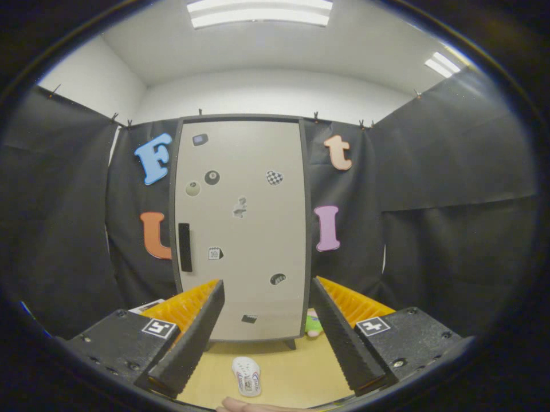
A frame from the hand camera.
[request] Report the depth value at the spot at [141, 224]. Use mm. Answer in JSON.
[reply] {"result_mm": 907}
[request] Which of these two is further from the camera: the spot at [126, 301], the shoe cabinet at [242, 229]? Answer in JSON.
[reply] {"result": "spot at [126, 301]"}
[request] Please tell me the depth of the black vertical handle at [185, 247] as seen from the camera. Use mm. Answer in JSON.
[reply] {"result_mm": 418}
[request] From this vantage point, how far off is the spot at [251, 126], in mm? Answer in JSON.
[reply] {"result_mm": 476}
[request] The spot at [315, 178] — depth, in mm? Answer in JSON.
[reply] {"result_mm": 1129}
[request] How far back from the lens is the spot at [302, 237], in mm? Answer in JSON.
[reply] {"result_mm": 479}
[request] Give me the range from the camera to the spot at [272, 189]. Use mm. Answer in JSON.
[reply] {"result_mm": 476}
